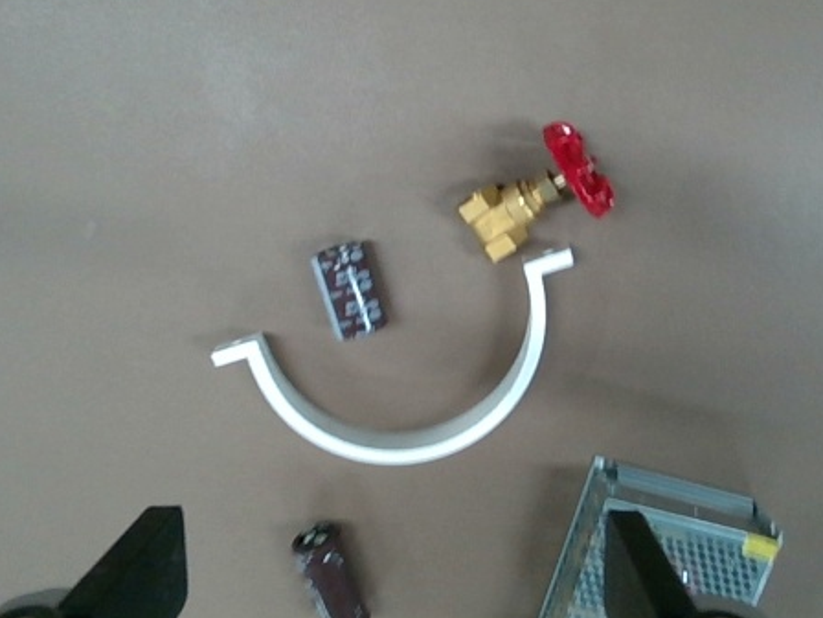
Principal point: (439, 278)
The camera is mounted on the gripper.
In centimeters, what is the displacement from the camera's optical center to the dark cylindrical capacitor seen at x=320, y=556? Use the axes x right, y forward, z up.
(-6.7, 40.3, -15.8)
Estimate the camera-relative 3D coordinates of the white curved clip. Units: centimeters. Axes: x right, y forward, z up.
(-3.8, 39.4, -9.3)
